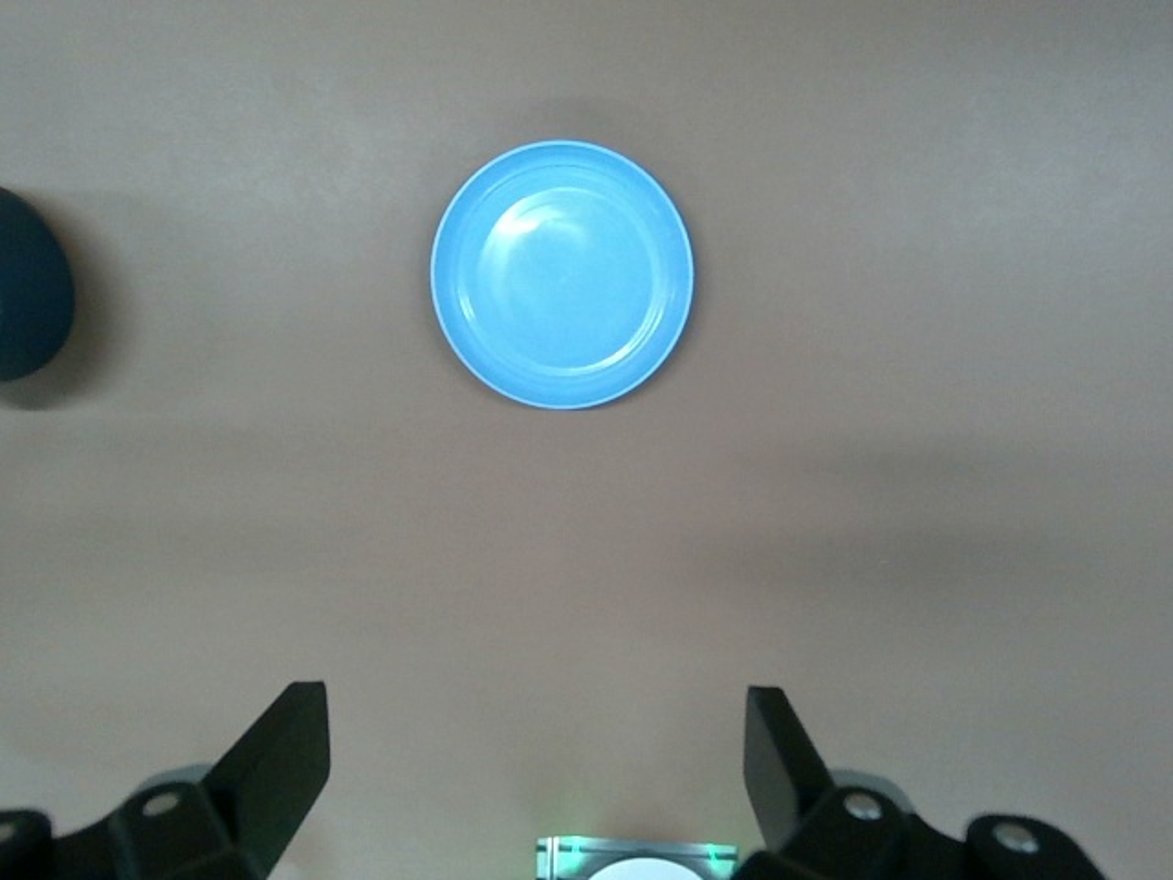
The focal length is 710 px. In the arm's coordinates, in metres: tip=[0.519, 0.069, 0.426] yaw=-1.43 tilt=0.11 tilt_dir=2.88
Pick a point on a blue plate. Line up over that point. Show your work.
Blue plate: at (559, 255)
Spot straight below the gripper: (593, 406)
Offset right in the image ~ -0.025 m
Offset up in the image ~ 0.119 m
Image right, in the arm's axes = (cos(yaw), sin(yaw)) = (cos(-1.43), sin(-1.43)) = (0.140, -0.990)
Image up, in the arm's axes = (-sin(yaw), cos(yaw)) = (0.990, 0.140)
Move = offset right * image right + offset up * image up = -0.025 * (0.140, -0.990) + 0.119 * (0.990, 0.140) = (0.114, 0.041) m
Goal = tip + move = (0.519, 0.069) + (0.114, 0.041) = (0.633, 0.110) m
Distance to move = sqrt(0.114**2 + 0.041**2) = 0.121 m
Lined up before moving (within 0.02 m)? 0.121 >= 0.02, so no
